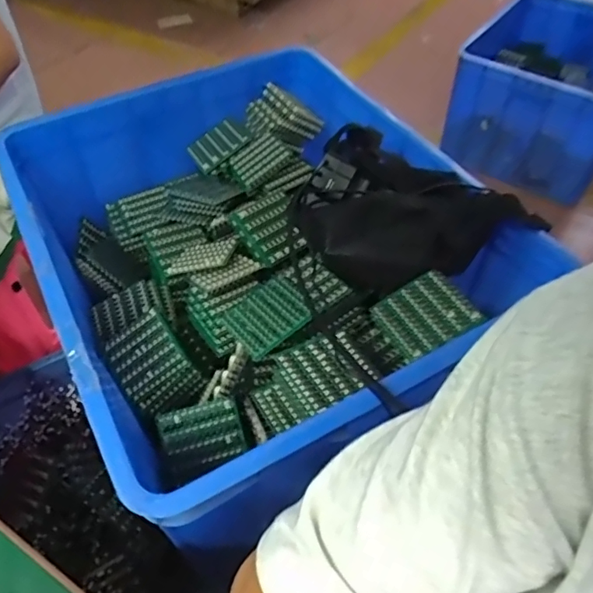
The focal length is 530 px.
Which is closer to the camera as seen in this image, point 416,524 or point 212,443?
point 416,524

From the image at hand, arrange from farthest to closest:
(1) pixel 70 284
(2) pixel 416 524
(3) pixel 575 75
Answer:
1. (3) pixel 575 75
2. (1) pixel 70 284
3. (2) pixel 416 524

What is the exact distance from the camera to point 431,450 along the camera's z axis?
246 mm

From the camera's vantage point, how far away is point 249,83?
0.877 metres

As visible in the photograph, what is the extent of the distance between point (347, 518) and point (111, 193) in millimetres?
748

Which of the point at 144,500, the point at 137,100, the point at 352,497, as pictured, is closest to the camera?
the point at 352,497

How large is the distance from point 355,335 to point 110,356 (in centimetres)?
29.4

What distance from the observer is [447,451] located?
23.9cm

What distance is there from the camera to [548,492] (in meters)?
0.211

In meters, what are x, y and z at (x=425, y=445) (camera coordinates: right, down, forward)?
(0.060, 0.069, 0.247)

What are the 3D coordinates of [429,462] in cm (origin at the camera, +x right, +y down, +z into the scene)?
(6.2, 7.7, 24.4)

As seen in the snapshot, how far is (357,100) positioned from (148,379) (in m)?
0.492

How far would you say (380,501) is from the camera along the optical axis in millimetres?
251

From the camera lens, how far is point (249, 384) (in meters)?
0.631

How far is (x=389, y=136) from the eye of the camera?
0.705 metres

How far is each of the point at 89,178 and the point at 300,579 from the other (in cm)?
74.4

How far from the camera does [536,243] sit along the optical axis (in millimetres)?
576

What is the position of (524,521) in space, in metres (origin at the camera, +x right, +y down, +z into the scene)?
(0.094, 0.093, 0.219)

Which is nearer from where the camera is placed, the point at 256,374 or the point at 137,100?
the point at 256,374

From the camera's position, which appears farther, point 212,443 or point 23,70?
point 23,70

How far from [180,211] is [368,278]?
1.071 feet

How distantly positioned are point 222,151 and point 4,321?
1.840 ft

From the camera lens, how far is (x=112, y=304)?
2.371ft
